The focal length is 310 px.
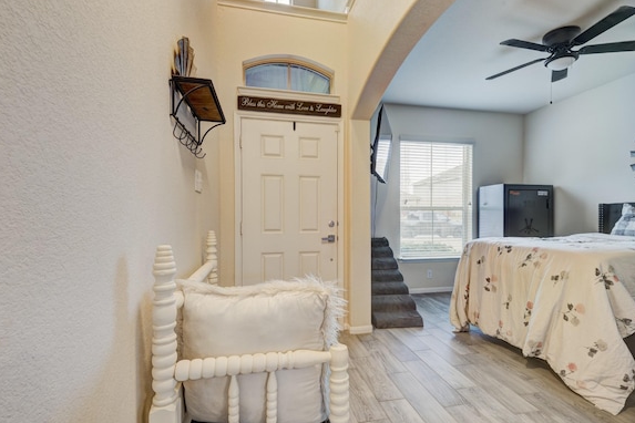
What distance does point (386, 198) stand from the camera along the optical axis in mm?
4586

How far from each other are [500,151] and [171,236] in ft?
17.0

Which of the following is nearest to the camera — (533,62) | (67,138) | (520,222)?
(67,138)

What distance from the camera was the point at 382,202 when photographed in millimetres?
4576

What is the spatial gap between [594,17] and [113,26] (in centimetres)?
363

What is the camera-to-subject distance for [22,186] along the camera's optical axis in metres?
0.52

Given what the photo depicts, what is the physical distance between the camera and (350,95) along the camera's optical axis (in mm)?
2988

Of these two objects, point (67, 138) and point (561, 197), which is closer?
point (67, 138)

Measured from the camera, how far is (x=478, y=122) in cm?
488

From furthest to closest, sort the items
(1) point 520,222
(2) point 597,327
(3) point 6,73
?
(1) point 520,222 > (2) point 597,327 > (3) point 6,73

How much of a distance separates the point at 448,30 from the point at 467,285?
7.98ft

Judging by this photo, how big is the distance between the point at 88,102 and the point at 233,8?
2747 mm

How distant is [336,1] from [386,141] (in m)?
1.76

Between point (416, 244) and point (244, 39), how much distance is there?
352 centimetres

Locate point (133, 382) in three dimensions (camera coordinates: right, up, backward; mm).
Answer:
(-538, -504, -927)

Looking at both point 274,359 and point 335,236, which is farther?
point 335,236

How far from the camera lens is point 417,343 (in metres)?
2.77

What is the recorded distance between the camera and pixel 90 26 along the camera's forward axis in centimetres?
74

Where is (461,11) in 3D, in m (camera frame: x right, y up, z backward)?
(1.22, 1.69, -2.60)

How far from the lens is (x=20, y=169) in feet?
1.70

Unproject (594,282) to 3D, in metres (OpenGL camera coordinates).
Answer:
(1.75, -0.45, -1.86)

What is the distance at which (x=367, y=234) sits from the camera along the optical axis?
9.96ft

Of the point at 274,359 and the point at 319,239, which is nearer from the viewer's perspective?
the point at 274,359
